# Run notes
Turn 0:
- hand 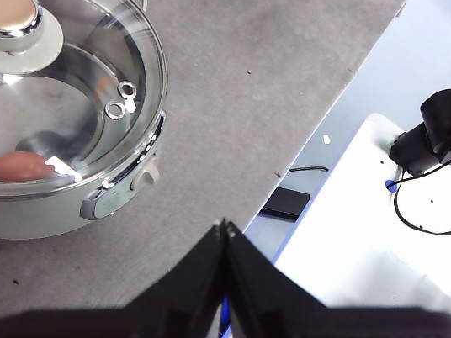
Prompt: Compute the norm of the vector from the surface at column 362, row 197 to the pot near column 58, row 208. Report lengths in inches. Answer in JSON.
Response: {"estimate_in": 15.4}

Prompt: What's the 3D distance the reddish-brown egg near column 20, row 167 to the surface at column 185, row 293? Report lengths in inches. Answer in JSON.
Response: {"estimate_in": 10.8}

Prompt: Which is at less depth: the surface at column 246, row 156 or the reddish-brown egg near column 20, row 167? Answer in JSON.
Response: {"estimate": "reddish-brown egg near column 20, row 167"}

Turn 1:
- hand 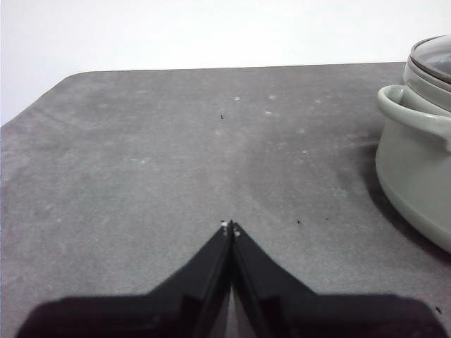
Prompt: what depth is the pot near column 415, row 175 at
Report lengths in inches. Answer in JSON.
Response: {"estimate_in": 10.2}

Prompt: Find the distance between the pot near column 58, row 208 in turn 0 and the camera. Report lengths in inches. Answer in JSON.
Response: {"estimate_in": 12.2}

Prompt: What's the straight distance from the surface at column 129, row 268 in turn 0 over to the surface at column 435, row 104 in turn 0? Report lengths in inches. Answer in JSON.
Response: {"estimate_in": 16.5}

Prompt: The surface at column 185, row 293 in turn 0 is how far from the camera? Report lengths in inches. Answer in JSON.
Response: {"estimate_in": 3.3}

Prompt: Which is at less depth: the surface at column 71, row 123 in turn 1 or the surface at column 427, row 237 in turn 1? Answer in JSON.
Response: {"estimate": "surface at column 427, row 237 in turn 1"}

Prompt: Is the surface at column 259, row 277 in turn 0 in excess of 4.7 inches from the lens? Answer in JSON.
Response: {"estimate": false}

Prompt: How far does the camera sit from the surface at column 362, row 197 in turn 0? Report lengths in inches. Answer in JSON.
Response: {"estimate_in": 20.8}

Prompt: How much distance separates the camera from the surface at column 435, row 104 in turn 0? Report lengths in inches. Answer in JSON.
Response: {"estimate_in": 19.0}

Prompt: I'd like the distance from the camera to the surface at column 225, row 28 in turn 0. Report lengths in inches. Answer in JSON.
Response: {"estimate_in": 22.9}

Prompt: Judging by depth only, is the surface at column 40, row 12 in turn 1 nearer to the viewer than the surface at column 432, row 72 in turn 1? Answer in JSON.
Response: {"estimate": false}

